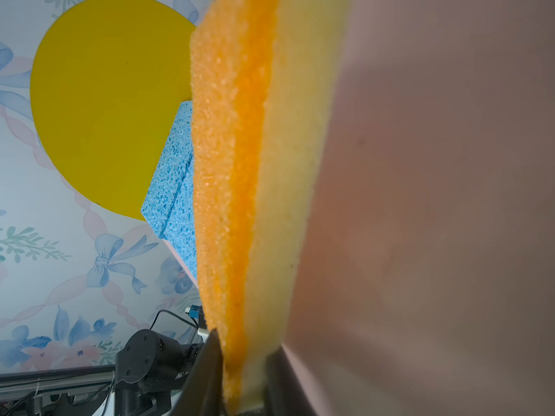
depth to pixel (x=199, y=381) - 6.4 centimeters
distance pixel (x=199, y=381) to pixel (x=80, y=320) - 72.2 centimeters
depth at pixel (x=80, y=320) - 53.8 centimeters
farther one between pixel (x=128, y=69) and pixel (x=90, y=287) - pixel (x=90, y=287)
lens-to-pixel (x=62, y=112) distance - 17.5 centimeters
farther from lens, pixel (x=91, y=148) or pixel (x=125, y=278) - pixel (x=125, y=278)
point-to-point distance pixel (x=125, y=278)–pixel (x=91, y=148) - 51.3 centimeters
